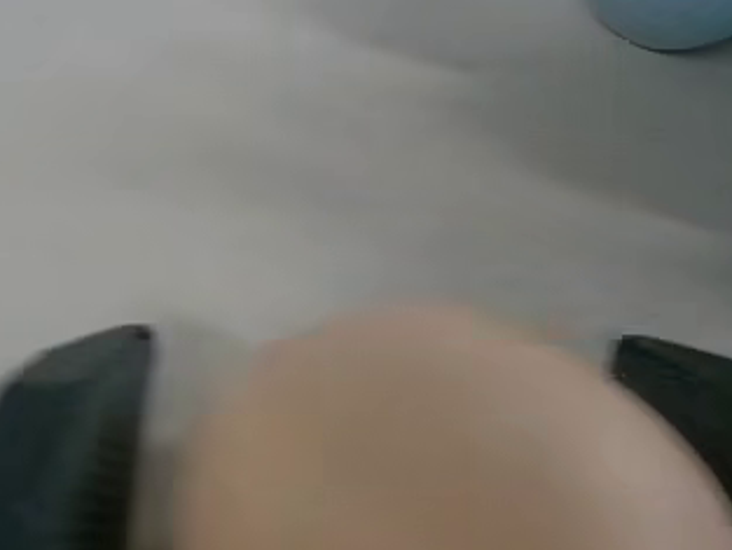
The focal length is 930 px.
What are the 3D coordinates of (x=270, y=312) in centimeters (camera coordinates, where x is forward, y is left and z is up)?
(11.1, 1.2, -0.5)

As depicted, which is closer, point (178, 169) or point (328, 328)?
point (328, 328)

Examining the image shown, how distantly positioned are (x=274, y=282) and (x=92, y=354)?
0.094 ft

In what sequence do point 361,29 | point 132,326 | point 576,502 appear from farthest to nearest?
point 361,29, point 132,326, point 576,502

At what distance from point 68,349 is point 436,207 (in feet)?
0.180

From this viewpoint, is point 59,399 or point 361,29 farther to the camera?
point 361,29

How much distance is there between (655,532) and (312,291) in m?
0.058

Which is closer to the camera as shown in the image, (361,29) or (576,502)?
(576,502)

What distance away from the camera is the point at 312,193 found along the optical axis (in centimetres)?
12.7

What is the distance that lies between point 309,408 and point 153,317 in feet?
0.131

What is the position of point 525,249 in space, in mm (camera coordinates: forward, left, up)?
(125, -21, 3)

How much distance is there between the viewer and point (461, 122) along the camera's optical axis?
0.141 m

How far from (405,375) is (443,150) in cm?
6.8

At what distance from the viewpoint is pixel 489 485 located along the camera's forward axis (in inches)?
2.60

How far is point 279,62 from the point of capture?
0.145 metres

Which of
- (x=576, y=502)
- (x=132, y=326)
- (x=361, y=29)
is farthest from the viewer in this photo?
(x=361, y=29)

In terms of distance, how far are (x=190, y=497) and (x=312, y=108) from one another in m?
0.077

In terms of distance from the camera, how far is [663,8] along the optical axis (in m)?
0.151

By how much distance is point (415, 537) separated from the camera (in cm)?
6.4

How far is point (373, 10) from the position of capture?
158 millimetres

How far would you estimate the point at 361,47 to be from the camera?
5.92 inches

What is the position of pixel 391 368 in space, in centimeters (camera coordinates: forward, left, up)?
(7.4, -0.2, -0.8)

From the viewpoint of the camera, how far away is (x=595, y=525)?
0.211 ft
